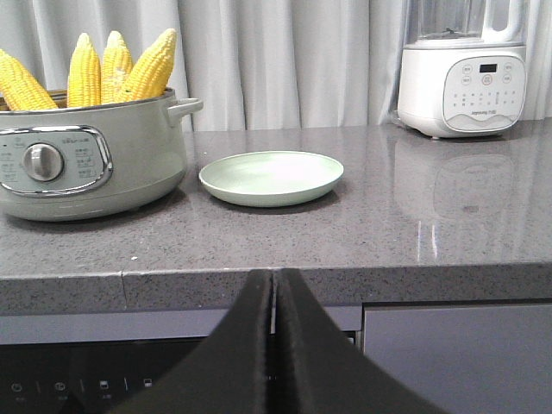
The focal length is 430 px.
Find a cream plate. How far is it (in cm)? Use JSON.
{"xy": [267, 178], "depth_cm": 61.0}
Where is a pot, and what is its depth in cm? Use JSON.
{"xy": [102, 159], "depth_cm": 46.1}
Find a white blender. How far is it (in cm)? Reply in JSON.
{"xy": [462, 69], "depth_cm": 74.1}
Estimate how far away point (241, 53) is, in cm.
94.2
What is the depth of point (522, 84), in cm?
76.0
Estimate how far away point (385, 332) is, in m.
0.43
